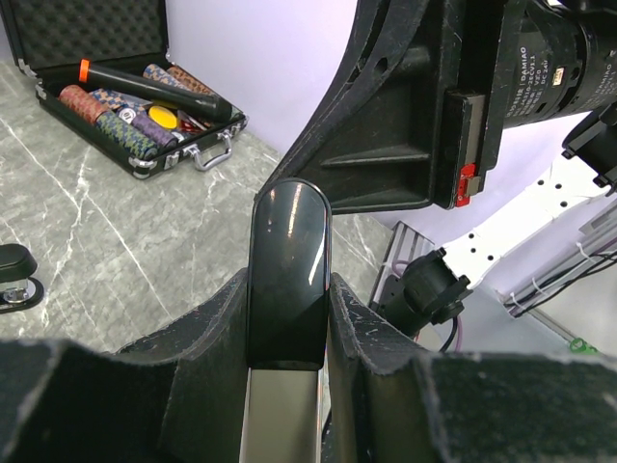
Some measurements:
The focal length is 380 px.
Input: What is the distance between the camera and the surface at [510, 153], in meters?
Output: I'd say 0.668 m.
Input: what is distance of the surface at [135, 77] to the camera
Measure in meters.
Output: It's about 0.604 m away.
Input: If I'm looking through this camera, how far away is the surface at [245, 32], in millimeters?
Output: The surface at [245, 32] sits about 727 mm away.
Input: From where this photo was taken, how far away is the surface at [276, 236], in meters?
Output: Around 0.123 m.
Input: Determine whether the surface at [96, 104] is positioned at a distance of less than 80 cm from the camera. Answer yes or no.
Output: Yes.
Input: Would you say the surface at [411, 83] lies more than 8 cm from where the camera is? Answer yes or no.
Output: Yes.
